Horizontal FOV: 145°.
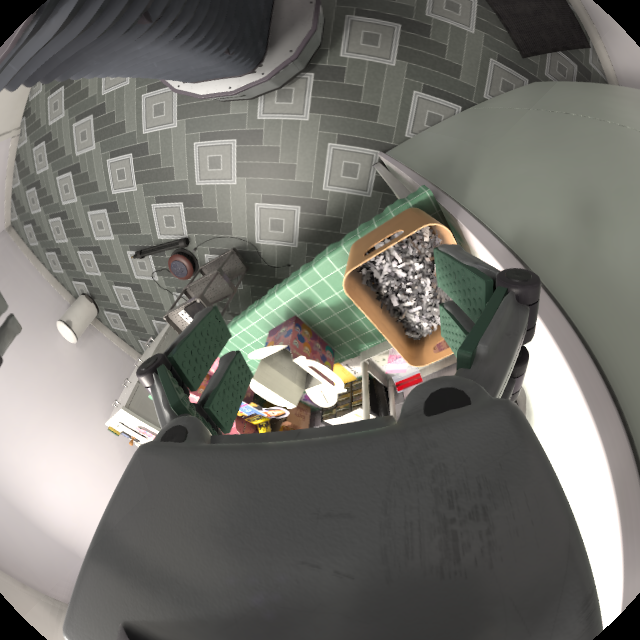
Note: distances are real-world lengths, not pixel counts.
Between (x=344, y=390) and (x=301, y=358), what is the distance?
118 millimetres

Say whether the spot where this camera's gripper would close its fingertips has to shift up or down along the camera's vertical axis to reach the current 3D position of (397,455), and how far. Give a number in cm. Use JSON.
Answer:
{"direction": "down", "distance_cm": 1.8}

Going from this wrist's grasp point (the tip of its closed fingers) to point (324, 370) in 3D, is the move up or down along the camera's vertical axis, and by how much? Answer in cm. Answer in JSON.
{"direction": "down", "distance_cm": 8.5}

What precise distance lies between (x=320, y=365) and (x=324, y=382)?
0.053 metres

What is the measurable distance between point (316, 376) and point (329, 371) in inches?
1.16

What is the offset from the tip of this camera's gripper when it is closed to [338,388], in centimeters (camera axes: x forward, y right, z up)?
(33.1, 2.8, -12.8)

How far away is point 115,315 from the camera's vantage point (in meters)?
1.639

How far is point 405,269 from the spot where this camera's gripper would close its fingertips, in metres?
0.275

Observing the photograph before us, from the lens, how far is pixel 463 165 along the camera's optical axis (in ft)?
1.124

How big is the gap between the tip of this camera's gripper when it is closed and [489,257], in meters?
0.188

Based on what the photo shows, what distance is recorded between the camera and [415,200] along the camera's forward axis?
1.084 ft

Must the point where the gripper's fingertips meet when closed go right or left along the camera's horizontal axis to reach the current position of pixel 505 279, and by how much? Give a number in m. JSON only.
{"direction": "right", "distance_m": 0.051}

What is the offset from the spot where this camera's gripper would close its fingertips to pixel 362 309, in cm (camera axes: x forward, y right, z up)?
(22.2, 5.3, 1.5)

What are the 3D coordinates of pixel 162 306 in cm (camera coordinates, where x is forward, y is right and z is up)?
(152.2, -109.1, 9.4)

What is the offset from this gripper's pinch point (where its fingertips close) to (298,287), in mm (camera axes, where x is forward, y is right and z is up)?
(329, -45, 59)

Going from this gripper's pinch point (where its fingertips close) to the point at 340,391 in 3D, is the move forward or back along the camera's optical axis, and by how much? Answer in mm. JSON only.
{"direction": "forward", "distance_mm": 338}

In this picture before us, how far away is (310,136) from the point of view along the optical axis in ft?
2.696

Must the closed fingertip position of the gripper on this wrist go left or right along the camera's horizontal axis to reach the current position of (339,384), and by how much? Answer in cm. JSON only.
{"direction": "right", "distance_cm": 2.9}

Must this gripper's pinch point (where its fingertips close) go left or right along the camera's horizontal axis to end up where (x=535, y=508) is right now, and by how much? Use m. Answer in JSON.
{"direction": "right", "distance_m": 0.018}

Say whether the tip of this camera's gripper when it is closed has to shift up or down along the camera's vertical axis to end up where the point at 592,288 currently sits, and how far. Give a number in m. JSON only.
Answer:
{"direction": "up", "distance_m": 0.023}
